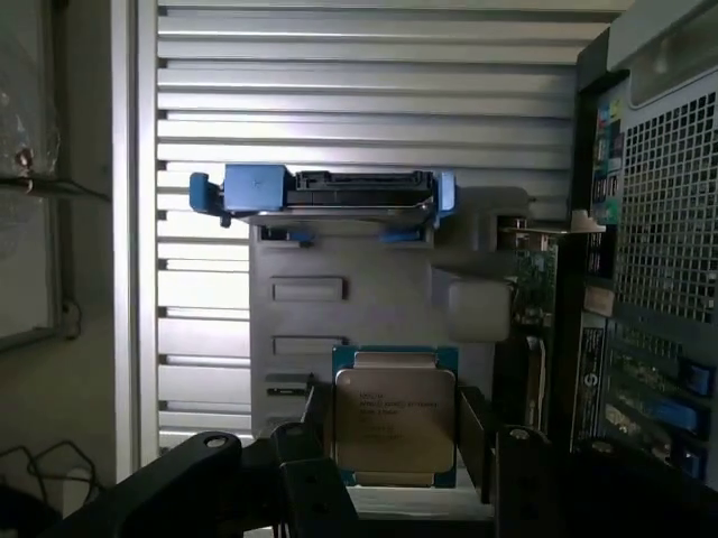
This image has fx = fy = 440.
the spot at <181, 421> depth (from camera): 14.5 inches
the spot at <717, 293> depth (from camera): 7.9 inches
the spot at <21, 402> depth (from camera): 49.3 inches
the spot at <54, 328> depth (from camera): 44.5 inches
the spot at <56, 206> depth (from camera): 44.9 inches
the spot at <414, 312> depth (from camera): 13.7 inches
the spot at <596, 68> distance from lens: 11.7 inches
